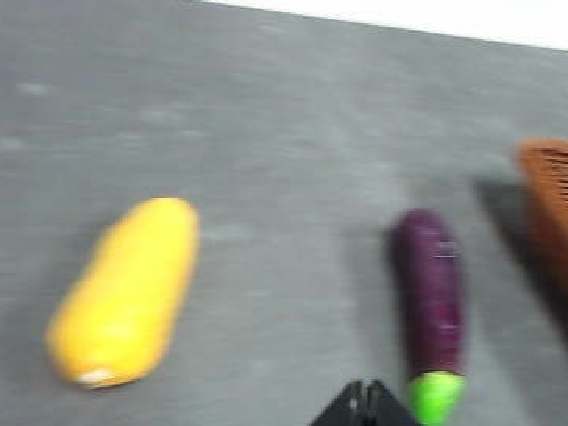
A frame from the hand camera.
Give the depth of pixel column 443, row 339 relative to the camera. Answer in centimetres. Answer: 37.8 cm
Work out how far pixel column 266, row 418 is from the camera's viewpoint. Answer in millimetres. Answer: 351 mm
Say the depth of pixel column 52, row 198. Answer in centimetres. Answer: 44.6 cm
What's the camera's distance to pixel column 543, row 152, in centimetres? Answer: 53.7 cm
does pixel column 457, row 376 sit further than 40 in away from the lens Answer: No
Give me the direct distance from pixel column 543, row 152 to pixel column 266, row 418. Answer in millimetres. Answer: 319 mm
